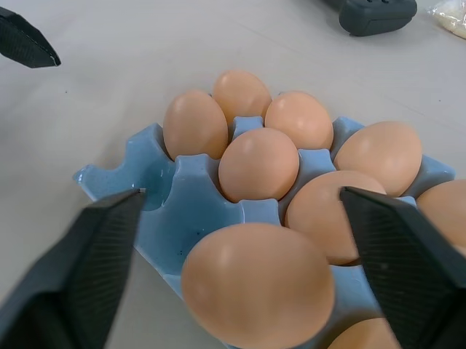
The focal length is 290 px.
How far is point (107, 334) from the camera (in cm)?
7.1
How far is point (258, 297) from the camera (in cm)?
8.3
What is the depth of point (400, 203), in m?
0.075
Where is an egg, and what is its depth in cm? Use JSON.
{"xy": [258, 287], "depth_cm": 8.5}
